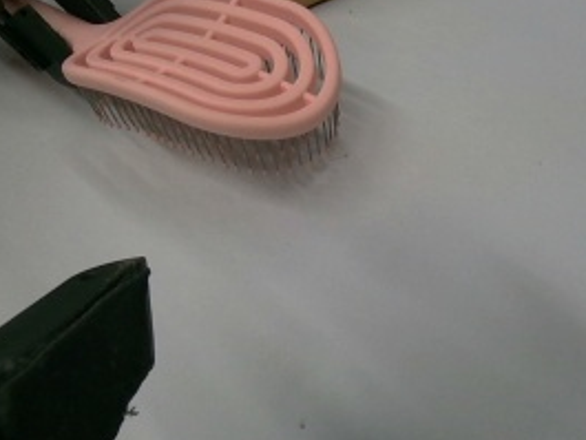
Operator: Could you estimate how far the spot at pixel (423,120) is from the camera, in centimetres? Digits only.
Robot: 20.3
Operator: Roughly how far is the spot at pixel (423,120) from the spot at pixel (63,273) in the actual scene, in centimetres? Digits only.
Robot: 15.5
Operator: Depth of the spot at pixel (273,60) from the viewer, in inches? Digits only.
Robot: 7.6
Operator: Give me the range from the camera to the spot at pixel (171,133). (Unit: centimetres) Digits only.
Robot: 21.9
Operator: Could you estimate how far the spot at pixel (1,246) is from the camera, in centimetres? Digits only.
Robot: 19.8
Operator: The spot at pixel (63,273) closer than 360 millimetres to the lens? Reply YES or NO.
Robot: YES
